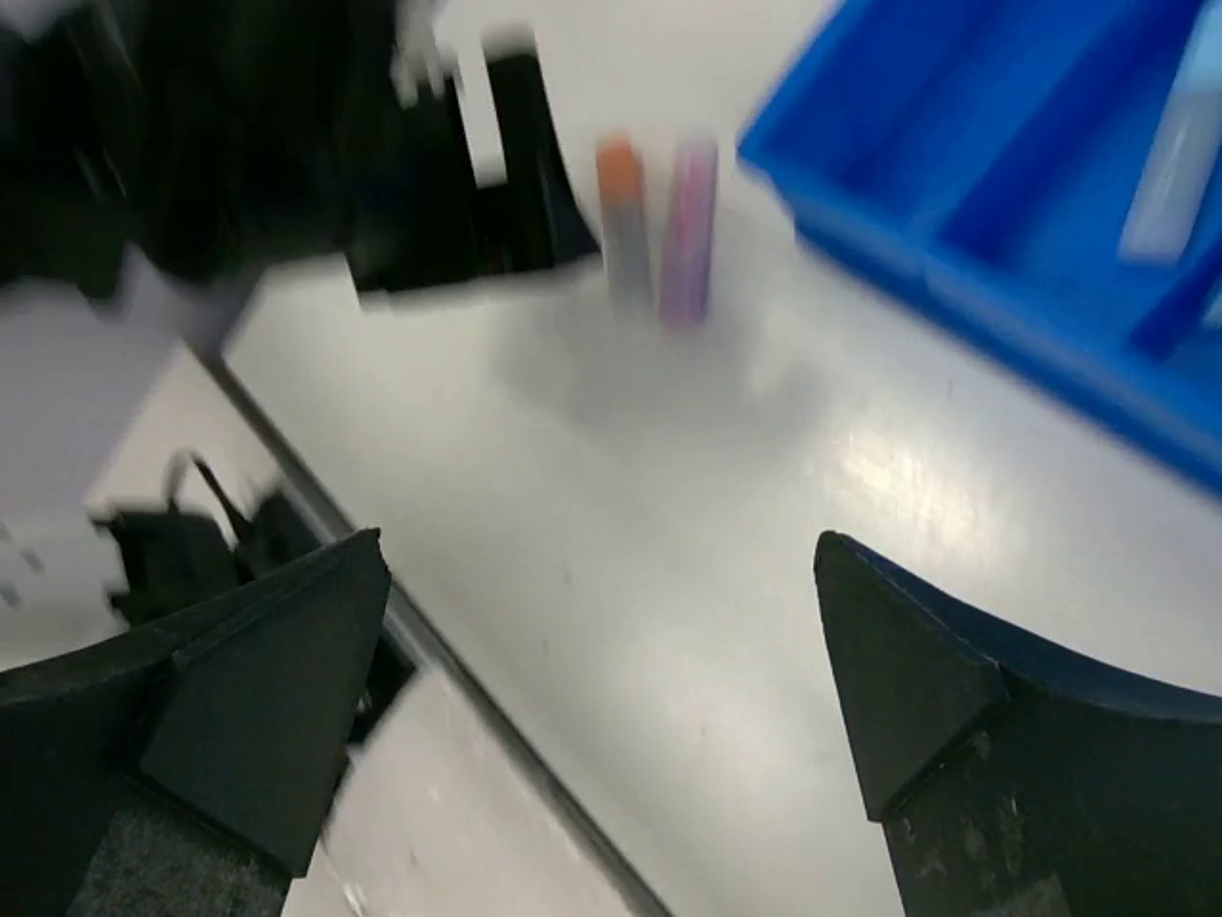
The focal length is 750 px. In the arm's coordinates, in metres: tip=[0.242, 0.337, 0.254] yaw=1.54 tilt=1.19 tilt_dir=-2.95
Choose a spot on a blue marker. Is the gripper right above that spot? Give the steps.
Blue marker: at (1180, 161)
Going straight down, the gripper lands at: (864, 610)
Error right in the image ≈ 0.145 m
Error up in the image ≈ 0.175 m
Image right, in the arm's axes = (cos(yaw), sin(yaw)) = (cos(1.54), sin(1.54)) = (0.031, 1.000)
Image up, in the arm's axes = (-sin(yaw), cos(yaw)) = (-1.000, 0.031)
Move = error right × image right + error up × image up = 0.145 × (0.031, 1.000) + 0.175 × (-1.000, 0.031) = (-0.171, 0.150) m
New position = tip + move = (0.242, 0.337) + (-0.171, 0.150) = (0.071, 0.487) m
Distance to move = √((-0.171)² + 0.150²) = 0.227 m
Lined up (within 0.02 m)? 0.227 ≥ 0.02, so no
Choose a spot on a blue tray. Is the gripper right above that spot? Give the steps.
Blue tray: at (957, 144)
Going straight down, the gripper lands at: (864, 610)
Error right in the image ≈ 0.064 m
Error up in the image ≈ 0.220 m
Image right, in the arm's axes = (cos(yaw), sin(yaw)) = (cos(1.54), sin(1.54)) = (0.031, 1.000)
Image up, in the arm's axes = (-sin(yaw), cos(yaw)) = (-1.000, 0.031)
Move = error right × image right + error up × image up = 0.064 × (0.031, 1.000) + 0.220 × (-1.000, 0.031) = (-0.218, 0.071) m
New position = tip + move = (0.242, 0.337) + (-0.218, 0.071) = (0.024, 0.408) m
Distance to move = √((-0.218)² + 0.071²) = 0.229 m
Lined up (within 0.02 m)? 0.229 ≥ 0.02, so no
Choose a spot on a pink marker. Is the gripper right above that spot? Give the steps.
Pink marker: at (694, 186)
Going straight down, the gripper lands at: (864, 610)
Error right in the image ≈ -0.070 m
Error up in the image ≈ 0.232 m
Image right, in the arm's axes = (cos(yaw), sin(yaw)) = (cos(1.54), sin(1.54)) = (0.031, 1.000)
Image up, in the arm's axes = (-sin(yaw), cos(yaw)) = (-1.000, 0.031)
Move = error right × image right + error up × image up = -0.070 × (0.031, 1.000) + 0.232 × (-1.000, 0.031) = (-0.234, -0.063) m
New position = tip + move = (0.242, 0.337) + (-0.234, -0.063) = (0.008, 0.274) m
Distance to move = √((-0.234)² + (-0.063)²) = 0.242 m
Lined up (within 0.02 m)? 0.242 ≥ 0.02, so no
